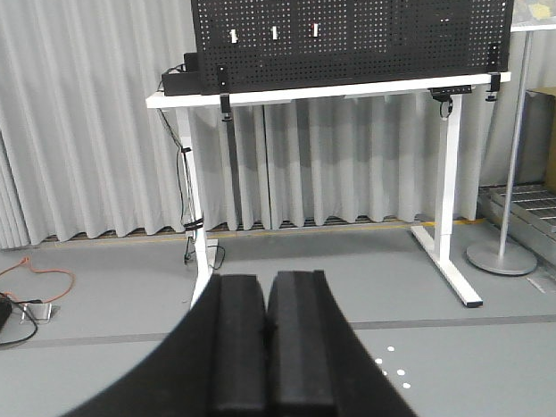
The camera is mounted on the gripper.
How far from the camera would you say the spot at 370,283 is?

approx. 1.855m

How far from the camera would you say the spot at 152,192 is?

approx. 2.299m

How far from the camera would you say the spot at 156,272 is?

approx. 2.003m

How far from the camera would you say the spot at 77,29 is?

approx. 1.967m

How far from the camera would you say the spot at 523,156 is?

approx. 2.408m

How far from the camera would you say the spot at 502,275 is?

approx. 1.844m

